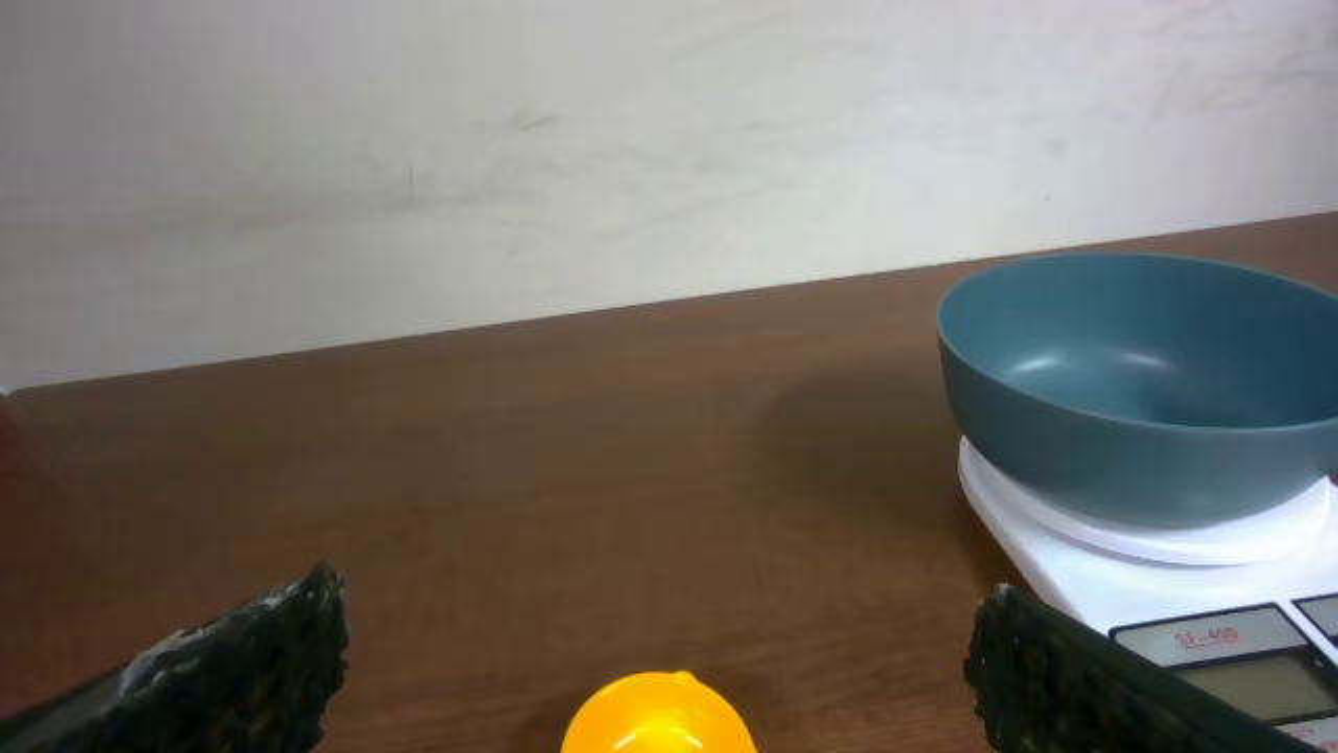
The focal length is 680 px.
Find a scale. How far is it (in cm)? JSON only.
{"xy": [1209, 597], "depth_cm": 26.4}
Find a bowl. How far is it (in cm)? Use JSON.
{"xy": [1140, 367], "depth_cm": 36.1}
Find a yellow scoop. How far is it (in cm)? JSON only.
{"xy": [653, 712], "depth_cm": 24.2}
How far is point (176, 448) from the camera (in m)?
0.494
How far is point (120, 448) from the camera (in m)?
0.502
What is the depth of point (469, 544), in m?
0.371
